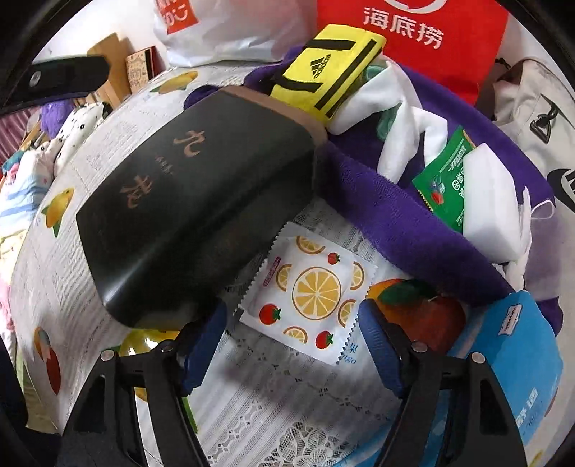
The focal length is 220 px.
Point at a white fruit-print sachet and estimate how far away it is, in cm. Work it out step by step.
Pixel: (308, 289)
Edges: (283, 343), (334, 243)
Span in the image = √((334 - 283)² + (343 - 243)²) = 112 px
Real span ≈ 6.5 cm
Depth = focal length · real span / span in the image = 220 · 6.5 / 112 = 12.8 cm
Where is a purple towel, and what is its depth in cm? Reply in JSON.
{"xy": [390, 213], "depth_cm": 10.6}
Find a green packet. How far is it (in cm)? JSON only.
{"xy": [440, 182], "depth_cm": 12.8}
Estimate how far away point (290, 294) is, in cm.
12.1
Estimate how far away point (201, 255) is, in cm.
7.9
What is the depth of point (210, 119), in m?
0.090
